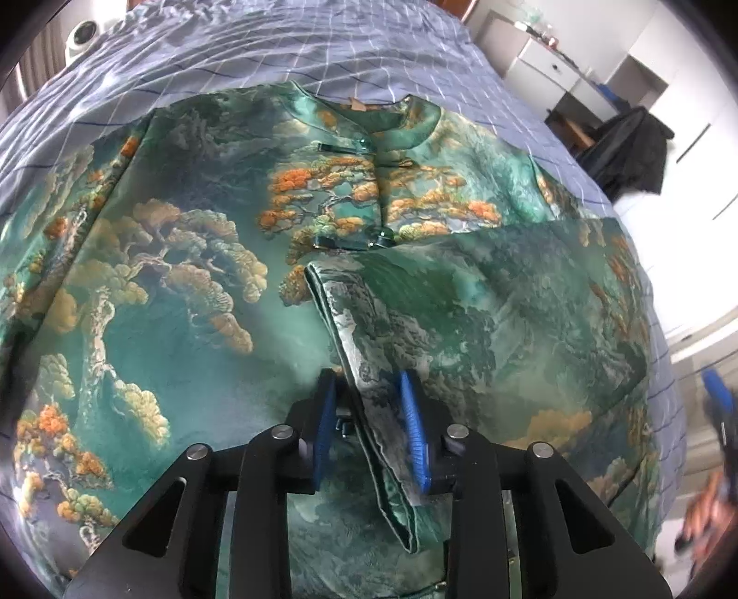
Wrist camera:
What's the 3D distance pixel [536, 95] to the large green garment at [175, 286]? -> 174.4 centimetres
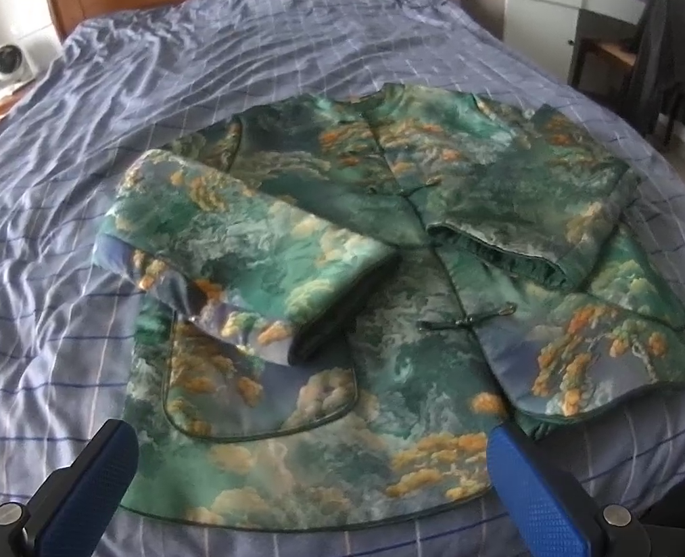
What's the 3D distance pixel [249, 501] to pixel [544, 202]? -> 37.4 centimetres
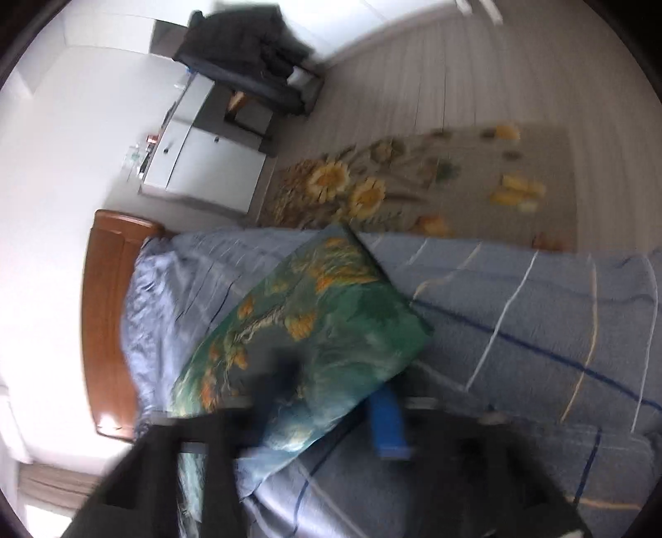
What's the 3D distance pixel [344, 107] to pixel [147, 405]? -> 199.6 centimetres
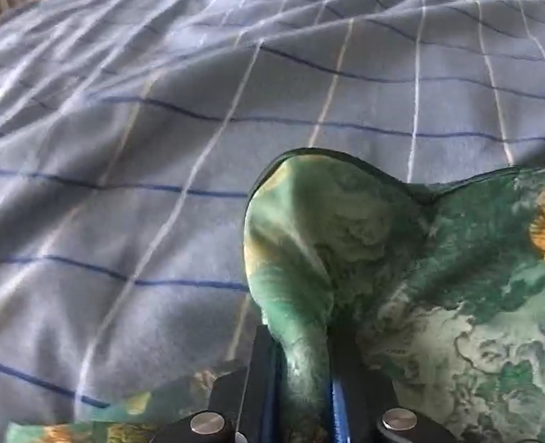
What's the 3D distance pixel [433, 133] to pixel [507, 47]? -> 13.6 centimetres
